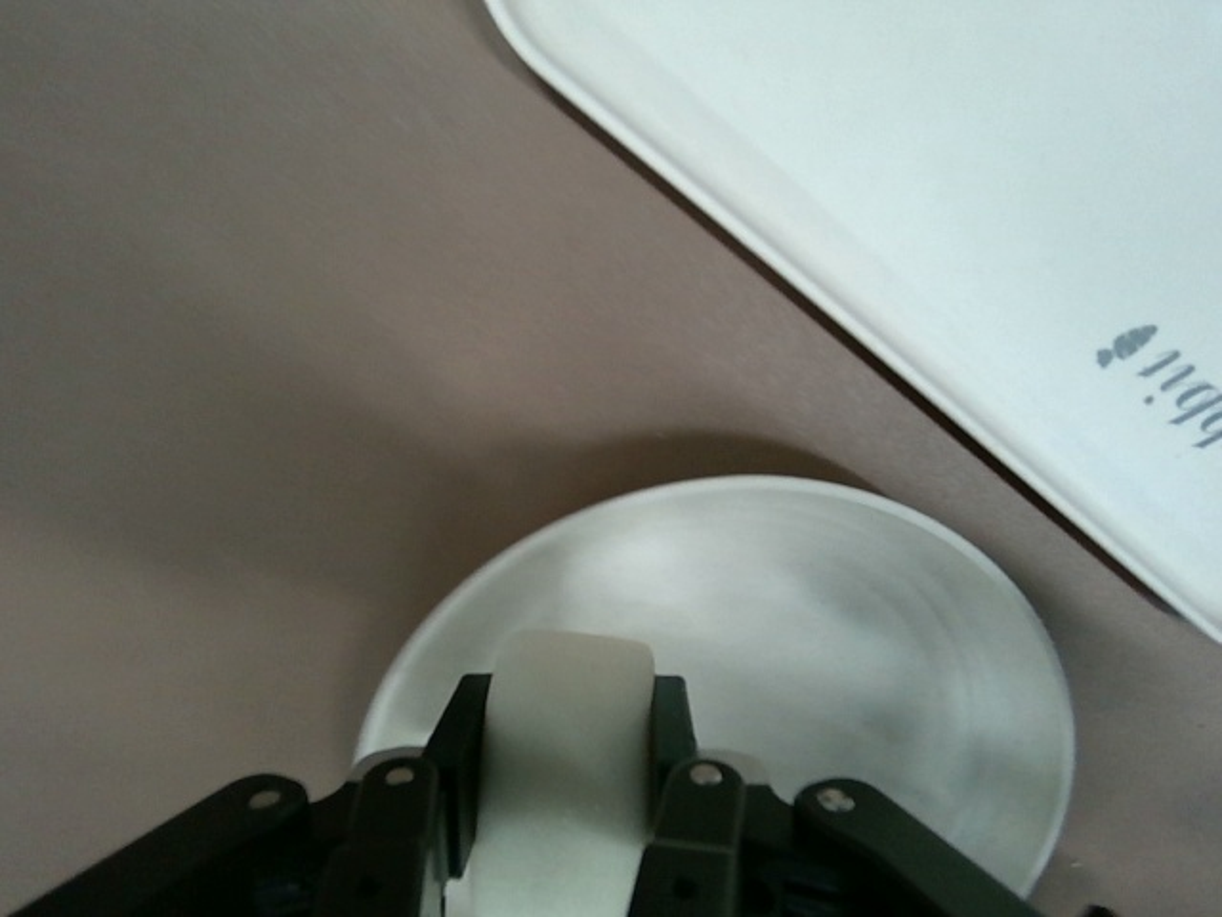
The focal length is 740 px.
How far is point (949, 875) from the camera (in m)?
0.09
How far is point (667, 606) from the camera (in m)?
0.21
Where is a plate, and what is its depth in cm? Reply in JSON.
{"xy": [846, 640], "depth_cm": 21.4}
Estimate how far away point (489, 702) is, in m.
0.14
